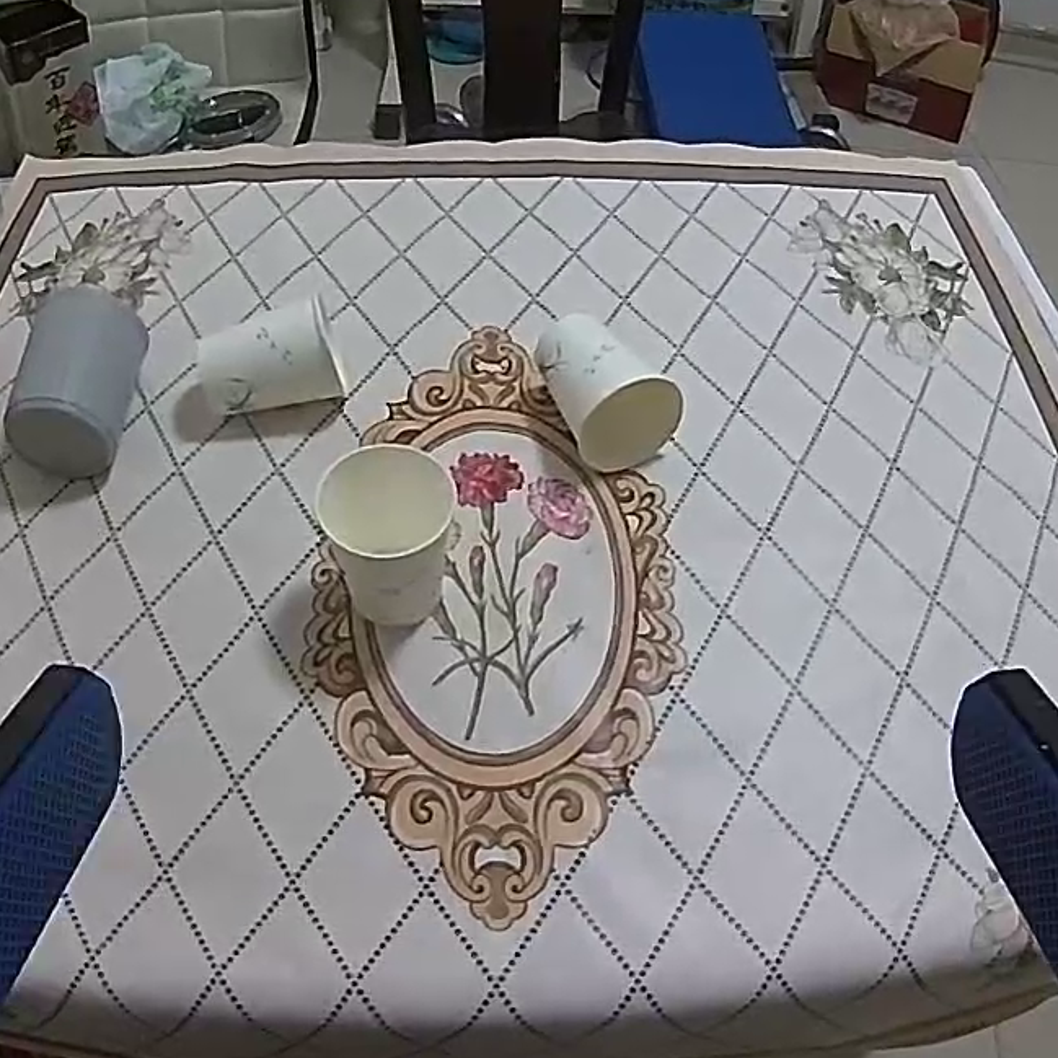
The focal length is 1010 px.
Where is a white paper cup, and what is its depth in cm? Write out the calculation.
Pixel: (382, 499)
Opposite edges: (385, 444), (385, 623)
Span in the image = 623 - 444 = 179 px
True span: about 9.8 cm
Depth = focal length * true span / span in the image = 1010 * 9.8 / 179 = 55.3 cm
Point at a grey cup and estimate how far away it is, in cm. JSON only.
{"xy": [83, 344], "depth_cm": 59.5}
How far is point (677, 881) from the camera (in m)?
0.453
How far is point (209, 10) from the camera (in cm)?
144.3
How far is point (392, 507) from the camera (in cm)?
51.1
